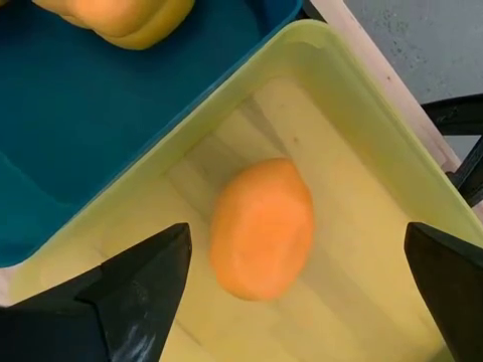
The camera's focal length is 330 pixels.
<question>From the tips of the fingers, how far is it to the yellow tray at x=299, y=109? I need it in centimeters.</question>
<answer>12.3cm</answer>
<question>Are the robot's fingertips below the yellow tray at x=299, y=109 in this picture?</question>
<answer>yes</answer>
